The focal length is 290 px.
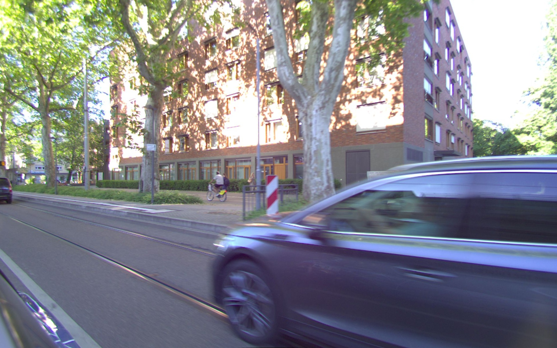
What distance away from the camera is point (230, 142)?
2811cm

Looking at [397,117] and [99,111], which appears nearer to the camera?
[397,117]

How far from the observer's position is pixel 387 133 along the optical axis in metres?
18.4

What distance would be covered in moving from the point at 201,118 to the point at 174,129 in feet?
16.8

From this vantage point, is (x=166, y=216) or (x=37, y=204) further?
(x=37, y=204)

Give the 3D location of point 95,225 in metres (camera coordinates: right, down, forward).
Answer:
(-6.15, 1.77, 9.96)

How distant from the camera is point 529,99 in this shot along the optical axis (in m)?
58.2

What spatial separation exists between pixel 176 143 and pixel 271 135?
46.6ft

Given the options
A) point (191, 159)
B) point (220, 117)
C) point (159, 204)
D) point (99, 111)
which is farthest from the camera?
point (99, 111)

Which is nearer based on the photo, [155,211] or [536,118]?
[155,211]

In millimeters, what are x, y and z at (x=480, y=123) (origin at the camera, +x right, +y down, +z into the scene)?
(46875, -10913, 65847)

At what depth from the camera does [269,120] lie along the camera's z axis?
24566 millimetres

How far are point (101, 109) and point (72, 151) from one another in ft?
30.9

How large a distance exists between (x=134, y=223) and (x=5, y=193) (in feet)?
48.4

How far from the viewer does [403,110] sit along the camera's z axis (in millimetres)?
17916

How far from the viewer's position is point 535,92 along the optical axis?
5684cm

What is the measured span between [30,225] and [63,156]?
54530 mm

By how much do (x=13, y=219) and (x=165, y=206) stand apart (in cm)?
599

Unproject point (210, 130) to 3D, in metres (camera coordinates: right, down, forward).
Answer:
(-6.49, -4.27, 29.59)

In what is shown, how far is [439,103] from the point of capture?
27336 mm

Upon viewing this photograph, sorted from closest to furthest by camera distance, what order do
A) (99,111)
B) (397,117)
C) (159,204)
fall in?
(159,204) < (397,117) < (99,111)

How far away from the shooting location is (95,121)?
56.6m

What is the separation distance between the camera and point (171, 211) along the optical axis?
10.7 metres
